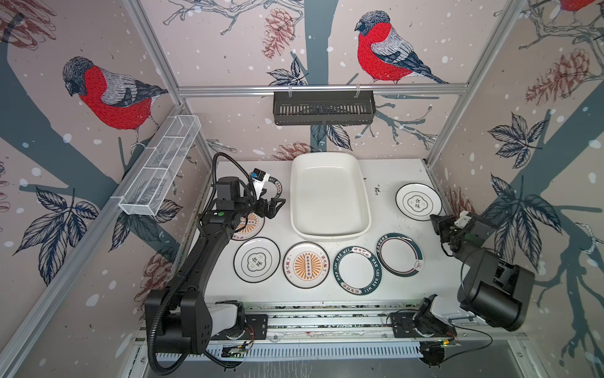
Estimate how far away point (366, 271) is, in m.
0.87
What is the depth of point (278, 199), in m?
0.75
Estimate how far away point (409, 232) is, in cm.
97.2
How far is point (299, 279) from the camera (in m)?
0.85
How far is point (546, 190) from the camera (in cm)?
63.5
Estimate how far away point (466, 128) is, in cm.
98.4
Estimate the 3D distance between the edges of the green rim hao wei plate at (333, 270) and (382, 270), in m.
0.18
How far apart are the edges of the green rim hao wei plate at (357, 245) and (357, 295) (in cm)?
17.8
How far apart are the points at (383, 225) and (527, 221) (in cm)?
45.8
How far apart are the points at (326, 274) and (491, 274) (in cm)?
51.3
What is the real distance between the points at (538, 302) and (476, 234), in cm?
26.1
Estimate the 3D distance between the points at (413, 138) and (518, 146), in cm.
48.0
